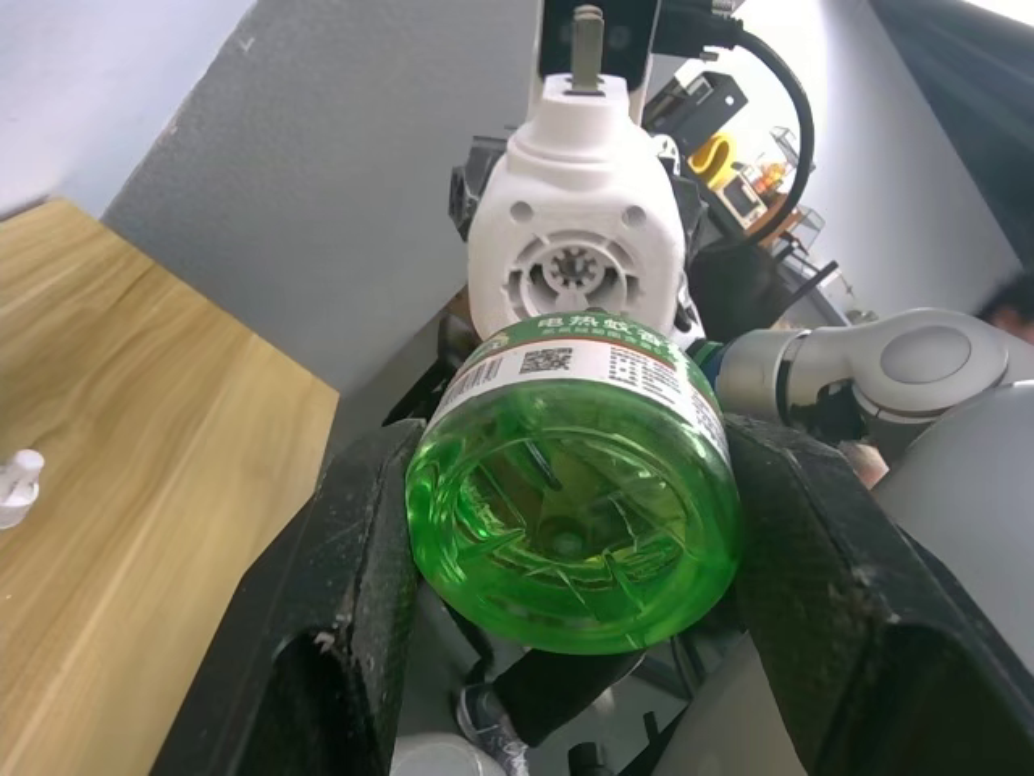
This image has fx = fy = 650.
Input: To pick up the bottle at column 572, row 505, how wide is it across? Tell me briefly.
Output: The real-world width of the bottle at column 572, row 505 is close to 0.041 meters.
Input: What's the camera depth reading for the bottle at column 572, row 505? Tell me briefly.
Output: The bottle at column 572, row 505 is at a depth of 0.086 meters.
